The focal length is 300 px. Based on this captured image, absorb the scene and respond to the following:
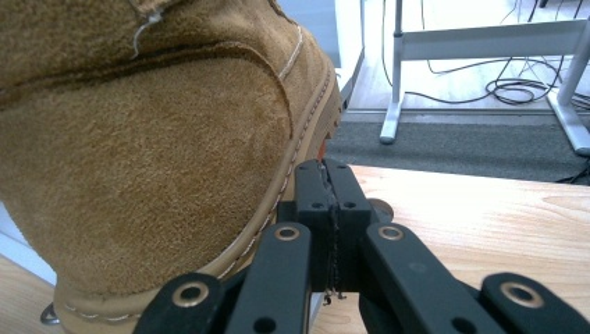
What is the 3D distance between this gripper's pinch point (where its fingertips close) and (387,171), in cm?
32.7

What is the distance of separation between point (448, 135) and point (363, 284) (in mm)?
1530

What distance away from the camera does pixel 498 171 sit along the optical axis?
1202 millimetres

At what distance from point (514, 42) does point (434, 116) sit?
445 mm

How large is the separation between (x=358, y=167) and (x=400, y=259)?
1.245 feet

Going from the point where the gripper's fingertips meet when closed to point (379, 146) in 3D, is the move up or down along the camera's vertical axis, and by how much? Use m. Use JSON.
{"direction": "up", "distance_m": 0.100}

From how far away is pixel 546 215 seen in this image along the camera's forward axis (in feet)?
1.06

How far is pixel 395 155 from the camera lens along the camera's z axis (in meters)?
1.38

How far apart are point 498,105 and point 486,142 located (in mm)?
333

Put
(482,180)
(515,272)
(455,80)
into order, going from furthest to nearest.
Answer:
(455,80)
(482,180)
(515,272)

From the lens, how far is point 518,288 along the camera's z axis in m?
0.06

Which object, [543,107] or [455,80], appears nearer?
[543,107]

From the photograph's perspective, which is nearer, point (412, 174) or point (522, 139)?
point (412, 174)

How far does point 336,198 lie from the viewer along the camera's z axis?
87 millimetres

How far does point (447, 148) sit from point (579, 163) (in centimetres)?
46.3

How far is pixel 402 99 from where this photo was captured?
5.555 ft

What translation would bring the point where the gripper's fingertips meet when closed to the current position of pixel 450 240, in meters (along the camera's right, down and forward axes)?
(0.157, 0.072, 0.209)

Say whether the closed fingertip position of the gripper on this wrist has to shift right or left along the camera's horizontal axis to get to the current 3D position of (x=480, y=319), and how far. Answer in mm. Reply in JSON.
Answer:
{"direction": "right", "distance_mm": 20}

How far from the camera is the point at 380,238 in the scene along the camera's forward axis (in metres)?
0.07

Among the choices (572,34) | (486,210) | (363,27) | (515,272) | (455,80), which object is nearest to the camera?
(515,272)

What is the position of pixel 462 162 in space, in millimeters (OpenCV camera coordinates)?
(715, -18, 1279)

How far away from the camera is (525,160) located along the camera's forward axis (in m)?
1.22

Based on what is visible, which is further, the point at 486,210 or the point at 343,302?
the point at 486,210

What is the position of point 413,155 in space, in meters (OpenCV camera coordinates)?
(0.538, -0.050, 1.359)

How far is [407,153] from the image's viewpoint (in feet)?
4.50

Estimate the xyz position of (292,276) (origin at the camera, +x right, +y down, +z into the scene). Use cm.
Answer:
(0.0, 2.1, 5.7)

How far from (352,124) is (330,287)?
1589mm
